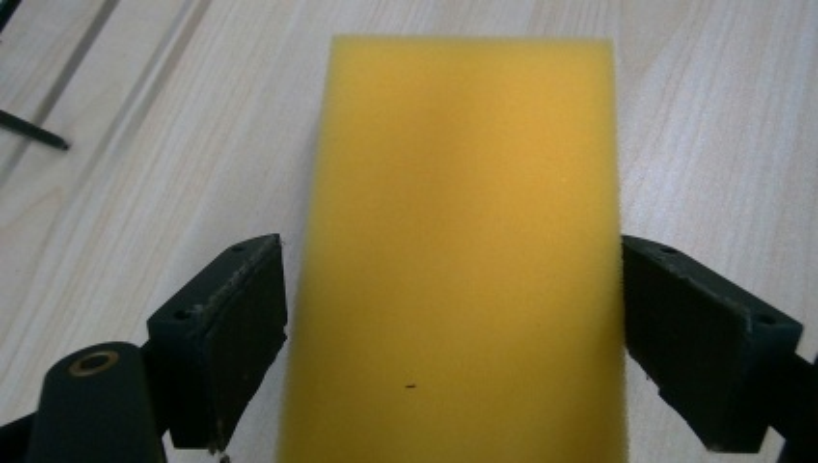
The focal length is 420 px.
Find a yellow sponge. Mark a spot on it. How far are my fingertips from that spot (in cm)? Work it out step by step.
Where the fingertips would meet: at (444, 259), depth ≈ 11.4 cm
Yellow sponge: at (456, 354), depth ≈ 8.6 cm
Forward = object depth − fingertip depth = 8.6 − 11.4 = -2.8 cm
Right of the fingertips ≈ 0.0 cm
Down from the fingertips ≈ 1.8 cm
Straight-line distance = √(forward² + right² + down²) = √((-2.8)² + 0.0² + 1.8²) = 3.3 cm
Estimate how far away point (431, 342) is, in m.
0.09
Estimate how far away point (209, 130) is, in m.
0.14
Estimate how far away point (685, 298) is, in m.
0.07
